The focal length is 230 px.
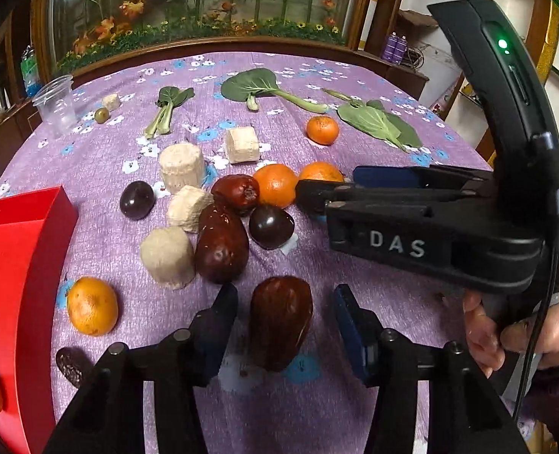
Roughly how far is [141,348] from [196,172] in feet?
0.424

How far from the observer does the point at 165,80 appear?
0.344 meters

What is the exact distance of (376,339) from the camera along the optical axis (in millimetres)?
71

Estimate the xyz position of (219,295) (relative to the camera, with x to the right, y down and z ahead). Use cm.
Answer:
(-2.9, 3.3, 10.8)

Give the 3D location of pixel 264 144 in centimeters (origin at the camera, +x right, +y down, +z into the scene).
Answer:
(-1.5, -8.1, 22.0)

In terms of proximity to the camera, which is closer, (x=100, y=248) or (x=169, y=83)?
(x=100, y=248)

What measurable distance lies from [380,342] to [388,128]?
296 millimetres

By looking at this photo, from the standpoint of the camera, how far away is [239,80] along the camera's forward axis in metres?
0.312

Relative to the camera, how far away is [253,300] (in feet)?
0.343

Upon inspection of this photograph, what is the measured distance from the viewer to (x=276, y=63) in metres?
0.461

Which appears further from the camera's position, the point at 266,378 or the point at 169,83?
the point at 169,83

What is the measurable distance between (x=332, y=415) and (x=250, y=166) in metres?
0.194

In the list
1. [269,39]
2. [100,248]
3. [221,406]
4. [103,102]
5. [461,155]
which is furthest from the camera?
[269,39]

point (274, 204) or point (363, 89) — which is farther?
point (363, 89)

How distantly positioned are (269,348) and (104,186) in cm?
19.4

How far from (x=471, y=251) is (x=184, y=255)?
120 mm

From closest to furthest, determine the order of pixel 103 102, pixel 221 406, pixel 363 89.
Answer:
pixel 221 406
pixel 103 102
pixel 363 89

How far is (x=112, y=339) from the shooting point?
0.320ft

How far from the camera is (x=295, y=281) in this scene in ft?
0.353

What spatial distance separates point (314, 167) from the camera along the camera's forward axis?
16.2 centimetres

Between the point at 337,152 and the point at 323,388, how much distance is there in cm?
21.2

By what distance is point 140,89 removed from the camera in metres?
0.311

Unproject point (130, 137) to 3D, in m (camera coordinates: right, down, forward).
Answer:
(-0.170, -0.102, 0.213)
